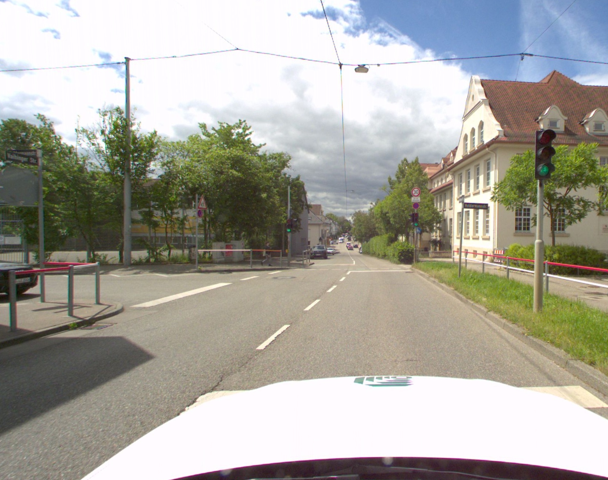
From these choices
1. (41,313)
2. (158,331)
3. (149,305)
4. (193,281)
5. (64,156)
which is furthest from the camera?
(64,156)

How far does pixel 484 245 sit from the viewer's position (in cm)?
2747

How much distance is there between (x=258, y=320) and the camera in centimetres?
755

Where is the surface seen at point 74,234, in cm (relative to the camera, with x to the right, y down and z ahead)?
(-1200, -32, 2238)

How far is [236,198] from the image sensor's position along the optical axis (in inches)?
1196

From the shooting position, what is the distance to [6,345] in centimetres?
655

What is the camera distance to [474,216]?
30.2 metres

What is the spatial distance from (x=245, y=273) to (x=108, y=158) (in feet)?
30.6

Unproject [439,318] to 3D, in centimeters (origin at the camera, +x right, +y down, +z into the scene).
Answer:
(267, 153, 661)

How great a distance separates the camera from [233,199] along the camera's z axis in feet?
94.3

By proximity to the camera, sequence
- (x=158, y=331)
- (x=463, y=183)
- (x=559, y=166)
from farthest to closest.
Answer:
(x=463, y=183), (x=559, y=166), (x=158, y=331)

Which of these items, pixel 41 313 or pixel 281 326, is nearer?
pixel 281 326

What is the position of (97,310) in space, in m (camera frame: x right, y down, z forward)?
(-4.44, 1.55, 9.13)

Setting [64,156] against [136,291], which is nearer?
[136,291]

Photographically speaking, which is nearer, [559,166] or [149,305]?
[149,305]

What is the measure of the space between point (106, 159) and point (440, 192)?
45623mm

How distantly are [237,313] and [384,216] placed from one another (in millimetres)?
25417

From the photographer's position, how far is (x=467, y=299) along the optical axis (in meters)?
8.02

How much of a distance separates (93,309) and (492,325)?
8545mm

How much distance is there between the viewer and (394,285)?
12.2 m

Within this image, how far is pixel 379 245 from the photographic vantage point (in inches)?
1460

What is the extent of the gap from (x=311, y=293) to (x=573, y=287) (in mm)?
8585

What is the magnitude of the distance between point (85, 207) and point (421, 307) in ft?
65.6
